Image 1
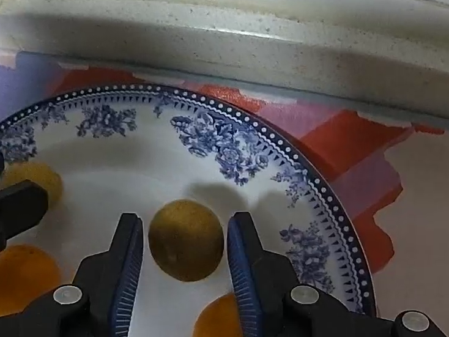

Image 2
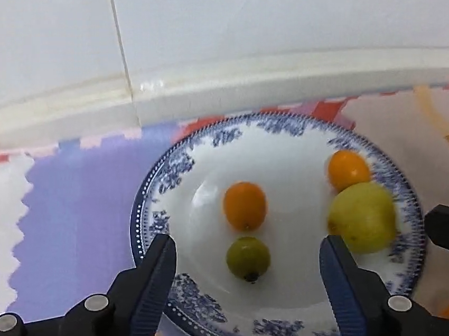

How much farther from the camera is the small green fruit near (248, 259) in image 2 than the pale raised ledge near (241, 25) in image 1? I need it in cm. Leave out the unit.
4.9
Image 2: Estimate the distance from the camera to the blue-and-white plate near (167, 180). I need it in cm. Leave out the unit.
25.4
